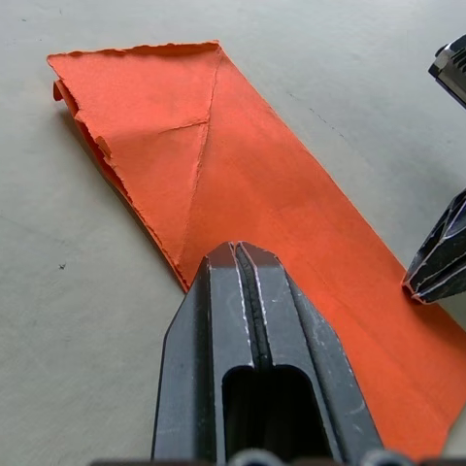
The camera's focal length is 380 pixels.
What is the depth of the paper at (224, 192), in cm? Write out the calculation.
Real size ≈ 15.3 cm
Edges: (101, 50), (442, 445)
Size in pixels = √((442 − 101)² + (445 − 50)²) = 522 px
Distance = focal length × real size ÷ size in pixels = 380 × 15.3 ÷ 522 = 11.1 cm
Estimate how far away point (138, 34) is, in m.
0.139
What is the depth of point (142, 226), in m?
0.107
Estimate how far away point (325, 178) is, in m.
0.138
